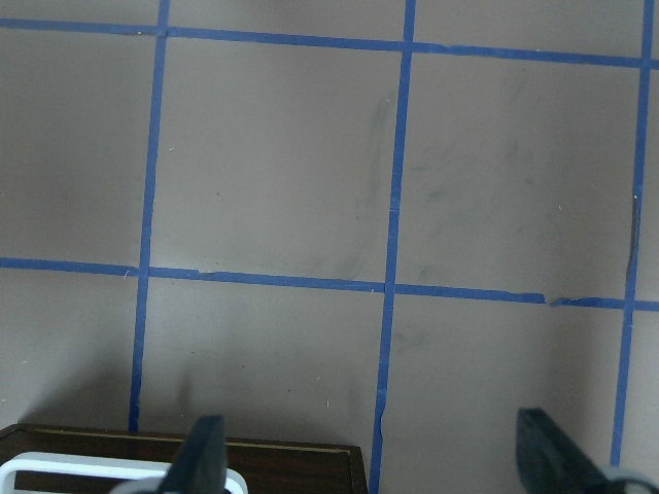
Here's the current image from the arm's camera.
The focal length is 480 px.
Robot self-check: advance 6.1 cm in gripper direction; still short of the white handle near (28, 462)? Yes.
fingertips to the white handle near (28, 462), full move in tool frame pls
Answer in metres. left 0.212, down 0.097, forward 0.144
